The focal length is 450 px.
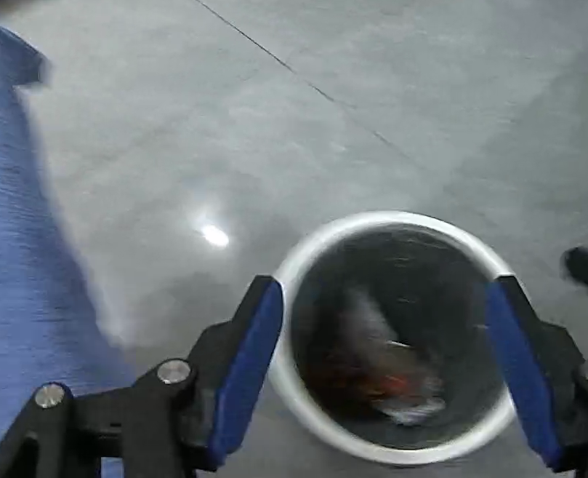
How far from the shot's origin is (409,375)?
0.472 metres

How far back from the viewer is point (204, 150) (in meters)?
0.810

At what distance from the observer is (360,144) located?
830 millimetres

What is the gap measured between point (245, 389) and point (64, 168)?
0.832m

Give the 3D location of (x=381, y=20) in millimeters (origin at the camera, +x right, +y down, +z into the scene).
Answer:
(219, -575, 1064)

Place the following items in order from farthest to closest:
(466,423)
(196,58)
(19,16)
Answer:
1. (19,16)
2. (196,58)
3. (466,423)

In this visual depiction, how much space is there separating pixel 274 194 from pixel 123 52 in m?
0.561

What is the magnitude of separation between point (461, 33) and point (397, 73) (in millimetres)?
301

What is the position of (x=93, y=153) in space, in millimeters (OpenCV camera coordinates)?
(-398, -149, 801)

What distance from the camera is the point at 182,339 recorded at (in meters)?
0.631

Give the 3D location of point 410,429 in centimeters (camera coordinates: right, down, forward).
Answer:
(12.3, 22.5, 47.3)

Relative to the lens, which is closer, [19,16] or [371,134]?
[371,134]

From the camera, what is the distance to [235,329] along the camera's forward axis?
0.335 feet

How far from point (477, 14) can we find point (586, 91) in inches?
16.08

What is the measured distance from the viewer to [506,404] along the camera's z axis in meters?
0.336

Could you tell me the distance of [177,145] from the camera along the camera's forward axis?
815mm

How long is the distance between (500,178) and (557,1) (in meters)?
1.016

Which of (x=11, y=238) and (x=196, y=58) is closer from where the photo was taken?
(x=11, y=238)

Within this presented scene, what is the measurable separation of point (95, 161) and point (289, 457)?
2.007ft

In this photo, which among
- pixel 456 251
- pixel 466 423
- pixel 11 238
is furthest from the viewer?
pixel 456 251

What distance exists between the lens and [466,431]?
0.343 m

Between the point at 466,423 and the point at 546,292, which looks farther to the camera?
the point at 546,292

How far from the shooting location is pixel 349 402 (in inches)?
20.18
